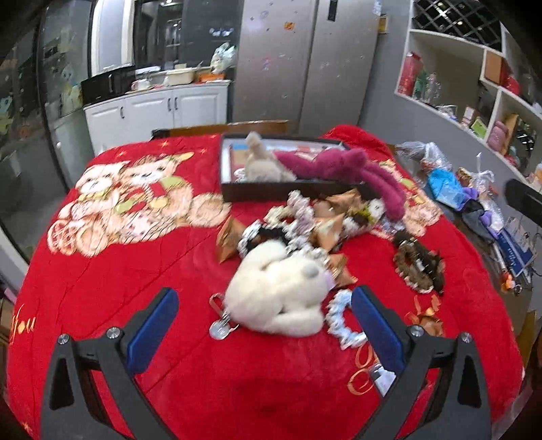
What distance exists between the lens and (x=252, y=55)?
89.2 cm

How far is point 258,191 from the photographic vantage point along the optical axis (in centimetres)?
31.6

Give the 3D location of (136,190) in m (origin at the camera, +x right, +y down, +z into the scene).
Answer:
(-0.237, -0.067, 0.324)

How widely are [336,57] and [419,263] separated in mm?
1325

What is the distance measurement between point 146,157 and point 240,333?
43.2cm

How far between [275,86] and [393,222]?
113.8 cm

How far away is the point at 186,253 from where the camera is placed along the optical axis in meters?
0.247

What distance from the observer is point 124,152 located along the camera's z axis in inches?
16.95

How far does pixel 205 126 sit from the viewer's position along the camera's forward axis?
1.936ft

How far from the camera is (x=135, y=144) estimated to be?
46.6cm

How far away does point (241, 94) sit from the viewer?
107.4 cm

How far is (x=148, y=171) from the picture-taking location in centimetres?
37.1

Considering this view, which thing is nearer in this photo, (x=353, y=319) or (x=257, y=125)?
(x=353, y=319)

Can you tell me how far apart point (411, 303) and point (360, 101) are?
4.765 ft

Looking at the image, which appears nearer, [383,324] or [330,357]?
[383,324]

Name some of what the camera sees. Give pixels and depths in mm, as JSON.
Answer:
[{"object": "red blanket", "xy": [102, 304], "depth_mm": 175}, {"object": "white plush toy", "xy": [281, 291], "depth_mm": 178}, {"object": "metal key clip", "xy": [220, 322], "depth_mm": 191}, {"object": "light blue scrunchie", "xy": [340, 322], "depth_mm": 187}]

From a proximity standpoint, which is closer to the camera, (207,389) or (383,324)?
(383,324)

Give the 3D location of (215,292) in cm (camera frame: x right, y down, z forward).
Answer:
(-5.5, 7.2, 21.5)
